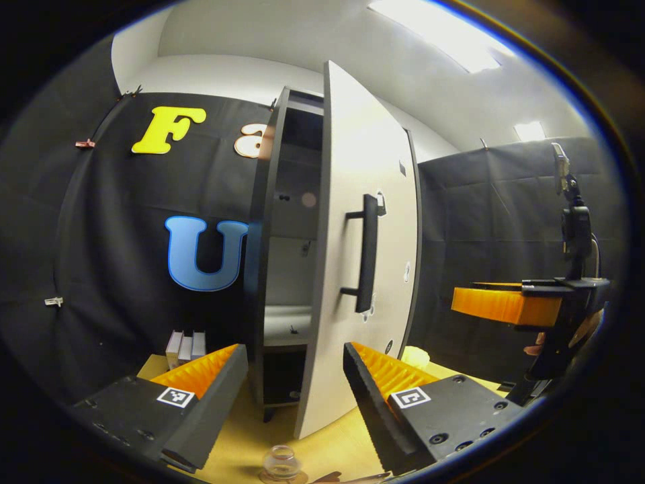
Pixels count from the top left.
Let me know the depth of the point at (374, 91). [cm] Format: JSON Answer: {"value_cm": 130.3}
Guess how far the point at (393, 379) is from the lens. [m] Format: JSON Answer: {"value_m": 0.088}
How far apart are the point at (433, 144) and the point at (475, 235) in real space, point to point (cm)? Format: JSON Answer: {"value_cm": 110.0}
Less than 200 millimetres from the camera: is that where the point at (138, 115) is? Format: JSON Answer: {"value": false}
